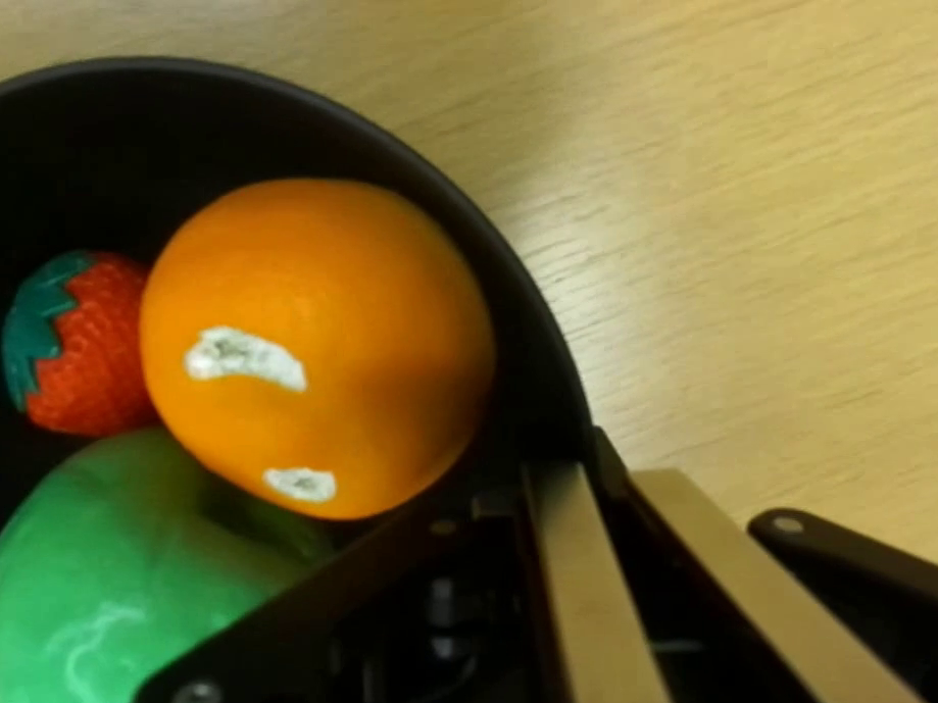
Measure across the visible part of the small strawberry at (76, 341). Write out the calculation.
Actual span ≈ 4.1 cm
Edge pixels: (71, 252), (82, 433)
Span in the image = √((82 − 71)² + (433 − 252)²) = 181 px
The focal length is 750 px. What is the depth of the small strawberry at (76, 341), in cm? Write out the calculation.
Depth = focal length × actual span ÷ span in the image = 750 × 4.1 ÷ 181 = 17.0 cm
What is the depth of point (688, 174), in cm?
22.1
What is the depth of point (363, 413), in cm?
13.2
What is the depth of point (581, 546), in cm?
10.7
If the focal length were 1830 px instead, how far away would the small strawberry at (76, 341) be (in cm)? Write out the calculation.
Depth = focal length × actual span ÷ span in the image = 1830 × 4.1 ÷ 181 = 41.5 cm
